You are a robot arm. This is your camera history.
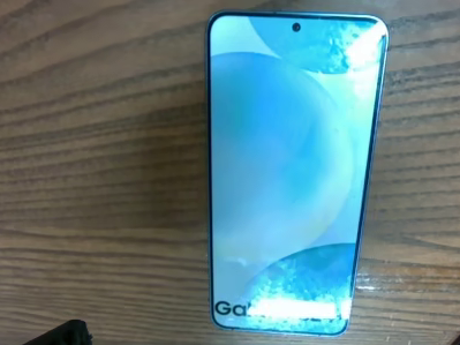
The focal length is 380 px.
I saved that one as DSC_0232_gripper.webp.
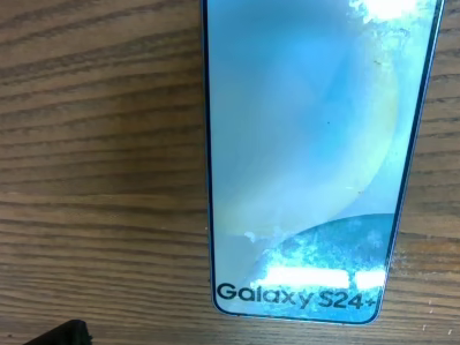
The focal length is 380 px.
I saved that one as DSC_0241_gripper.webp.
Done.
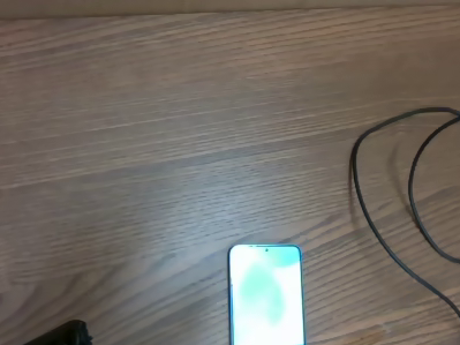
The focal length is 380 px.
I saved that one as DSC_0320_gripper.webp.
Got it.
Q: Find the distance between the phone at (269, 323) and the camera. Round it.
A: 37 cm.
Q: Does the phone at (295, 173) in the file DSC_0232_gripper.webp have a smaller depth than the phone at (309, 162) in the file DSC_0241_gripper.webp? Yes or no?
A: No.
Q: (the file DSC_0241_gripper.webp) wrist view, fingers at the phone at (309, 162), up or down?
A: Up.
